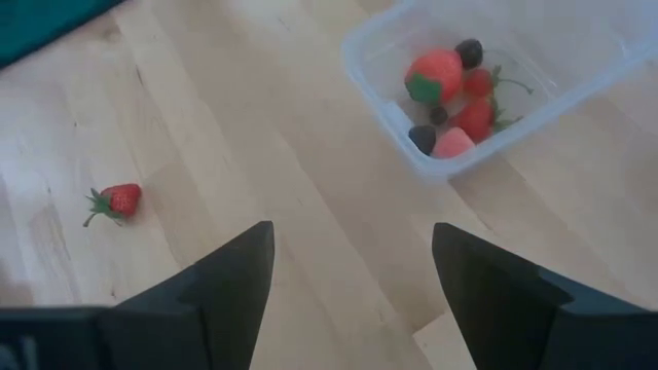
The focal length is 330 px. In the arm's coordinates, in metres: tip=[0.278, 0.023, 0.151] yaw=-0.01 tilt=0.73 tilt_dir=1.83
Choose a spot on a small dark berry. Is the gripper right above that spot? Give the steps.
Small dark berry: at (439, 116)
Going straight down, the gripper lands at: (392, 276)
Error right in the picture ≈ 0.049 m
Error up in the picture ≈ 0.130 m
Picture right, in the arm's axes = (cos(yaw), sin(yaw)) = (cos(-0.01), sin(-0.01)) = (1.000, -0.010)
Picture up, in the arm's axes = (-sin(yaw), cos(yaw)) = (0.010, 1.000)
Move = error right · picture right + error up · picture up = 0.049 · (1.000, -0.010) + 0.130 · (0.010, 1.000) = (0.050, 0.130) m
New position = tip + move = (0.278, 0.023) + (0.050, 0.130) = (0.328, 0.153) m
Distance to move = √(0.050² + 0.130²) = 0.139 m
Lined up (within 0.02 m)? 0.139 ≥ 0.02, so no
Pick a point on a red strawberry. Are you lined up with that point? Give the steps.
Red strawberry: at (115, 201)
Going straight down, the gripper lands at: (392, 276)
Error right in the picture ≈ -0.247 m
Error up in the picture ≈ 0.069 m
Picture right, in the arm's axes = (cos(yaw), sin(yaw)) = (cos(-0.01), sin(-0.01)) = (1.000, -0.010)
Picture up, in the arm's axes = (-sin(yaw), cos(yaw)) = (0.010, 1.000)
Move = error right · picture right + error up · picture up = -0.247 · (1.000, -0.010) + 0.069 · (0.010, 1.000) = (-0.246, 0.071) m
New position = tip + move = (0.278, 0.023) + (-0.246, 0.071) = (0.032, 0.094) m
Distance to move = √((-0.246)² + 0.071²) = 0.256 m
Lined up (within 0.02 m)? 0.256 ≥ 0.02, so no
